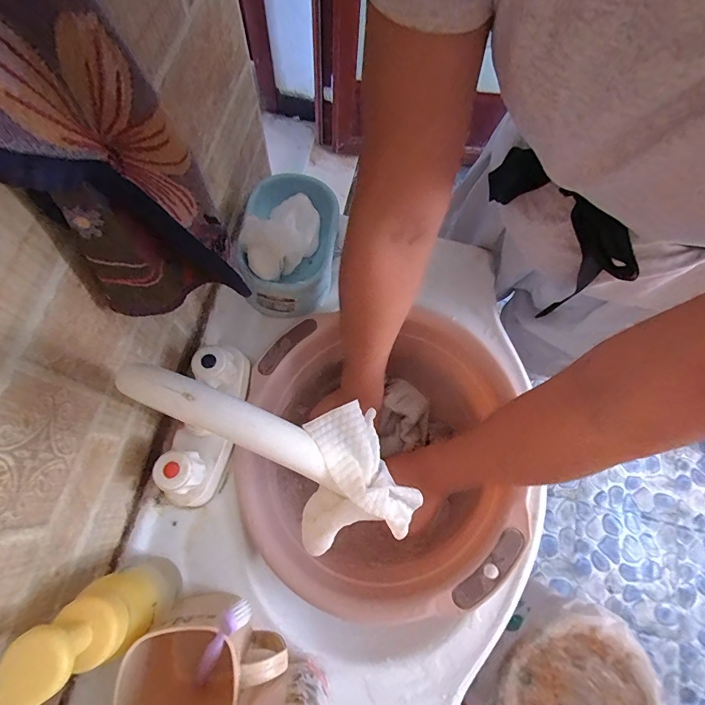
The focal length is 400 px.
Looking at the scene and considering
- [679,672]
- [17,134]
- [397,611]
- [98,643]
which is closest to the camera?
[17,134]

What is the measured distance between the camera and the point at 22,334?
0.231 meters

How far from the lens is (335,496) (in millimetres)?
217

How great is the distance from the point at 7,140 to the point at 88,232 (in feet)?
0.230

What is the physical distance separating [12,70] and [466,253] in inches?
18.80

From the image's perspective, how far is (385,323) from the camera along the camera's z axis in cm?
38.5

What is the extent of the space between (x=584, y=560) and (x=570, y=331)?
93.7 centimetres

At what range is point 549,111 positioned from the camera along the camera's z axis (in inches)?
8.69

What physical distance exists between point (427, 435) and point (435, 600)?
0.181 meters

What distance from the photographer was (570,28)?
185mm

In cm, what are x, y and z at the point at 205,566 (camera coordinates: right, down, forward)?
(-14.9, 21.6, 40.4)

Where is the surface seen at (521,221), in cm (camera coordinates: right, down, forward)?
(18.0, -13.9, 42.6)

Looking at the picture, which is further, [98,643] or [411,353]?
[411,353]

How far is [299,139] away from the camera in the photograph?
161.1 centimetres

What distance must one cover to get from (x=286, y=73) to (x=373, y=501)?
1.681 metres

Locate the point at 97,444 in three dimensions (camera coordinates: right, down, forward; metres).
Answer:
(-0.208, 0.075, 0.326)

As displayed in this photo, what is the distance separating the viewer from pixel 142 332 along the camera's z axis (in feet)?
1.160

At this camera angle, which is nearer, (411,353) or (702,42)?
(702,42)

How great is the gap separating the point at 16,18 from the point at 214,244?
0.162 m

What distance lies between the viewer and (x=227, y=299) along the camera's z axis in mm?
471

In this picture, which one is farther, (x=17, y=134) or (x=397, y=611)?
(x=397, y=611)

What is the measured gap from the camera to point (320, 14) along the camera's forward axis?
1.075 m

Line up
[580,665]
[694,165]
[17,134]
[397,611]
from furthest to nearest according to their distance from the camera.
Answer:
[580,665], [397,611], [694,165], [17,134]
